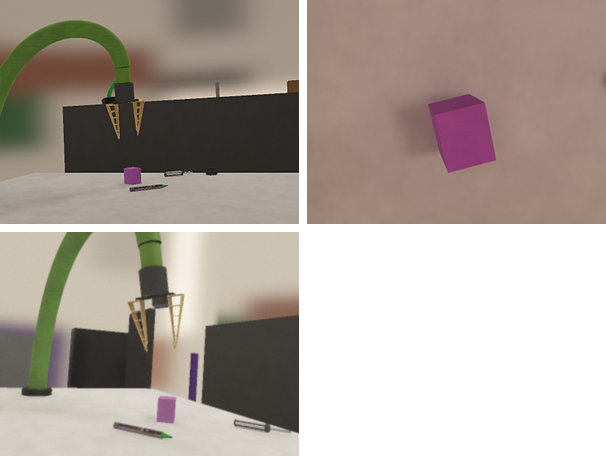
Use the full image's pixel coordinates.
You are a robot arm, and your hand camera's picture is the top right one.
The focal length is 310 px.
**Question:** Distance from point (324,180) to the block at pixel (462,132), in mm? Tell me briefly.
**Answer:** The block at pixel (462,132) and point (324,180) sit about 135 mm from each other.

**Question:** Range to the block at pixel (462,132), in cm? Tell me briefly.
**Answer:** Seen from the camera, the block at pixel (462,132) lies at a depth of 23 cm.

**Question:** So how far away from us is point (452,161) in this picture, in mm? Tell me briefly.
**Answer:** Point (452,161) is at a depth of 232 mm.

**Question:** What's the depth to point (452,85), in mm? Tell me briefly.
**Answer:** Seen from the camera, point (452,85) lies at a depth of 274 mm.

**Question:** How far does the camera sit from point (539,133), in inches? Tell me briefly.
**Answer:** Seen from the camera, point (539,133) lies at a depth of 12 in.

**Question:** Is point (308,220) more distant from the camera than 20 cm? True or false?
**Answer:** true

